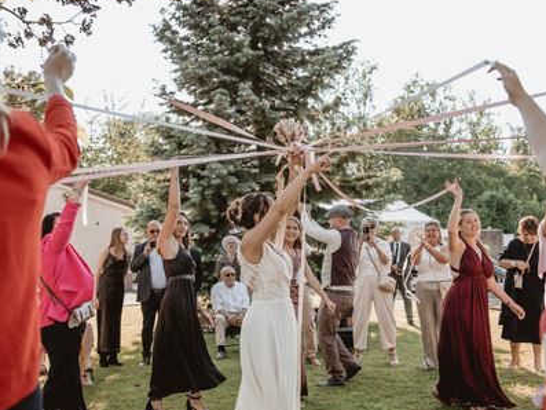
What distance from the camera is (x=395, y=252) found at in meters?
14.5

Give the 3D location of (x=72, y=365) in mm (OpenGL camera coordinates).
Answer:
(-2249, -1809, -6361)

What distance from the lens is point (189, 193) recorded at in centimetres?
1304

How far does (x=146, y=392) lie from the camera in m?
7.99

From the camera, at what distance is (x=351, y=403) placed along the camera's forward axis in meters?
6.94

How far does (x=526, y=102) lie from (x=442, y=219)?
4529 cm

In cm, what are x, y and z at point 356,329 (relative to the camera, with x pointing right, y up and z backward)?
(163, -241, -1050)

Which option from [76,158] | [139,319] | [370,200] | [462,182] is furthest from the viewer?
[462,182]

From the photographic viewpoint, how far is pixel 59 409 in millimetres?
6274

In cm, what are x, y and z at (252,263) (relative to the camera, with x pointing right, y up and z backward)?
(-17, -51, -482)

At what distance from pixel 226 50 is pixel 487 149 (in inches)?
1545

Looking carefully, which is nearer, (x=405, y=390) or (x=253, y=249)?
(x=253, y=249)

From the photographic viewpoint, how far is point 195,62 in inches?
550

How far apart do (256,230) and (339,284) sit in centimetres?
483

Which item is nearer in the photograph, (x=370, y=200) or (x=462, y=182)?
(x=370, y=200)

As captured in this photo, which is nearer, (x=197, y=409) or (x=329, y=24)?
(x=197, y=409)

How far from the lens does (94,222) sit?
33.7 metres

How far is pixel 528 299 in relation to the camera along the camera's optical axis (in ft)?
27.4

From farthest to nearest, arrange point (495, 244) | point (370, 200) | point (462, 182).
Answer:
point (462, 182) → point (495, 244) → point (370, 200)

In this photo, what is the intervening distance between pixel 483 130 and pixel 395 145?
5496 cm

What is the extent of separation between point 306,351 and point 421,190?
43688mm

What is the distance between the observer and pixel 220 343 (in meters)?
10.8

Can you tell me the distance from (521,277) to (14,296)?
8339 mm
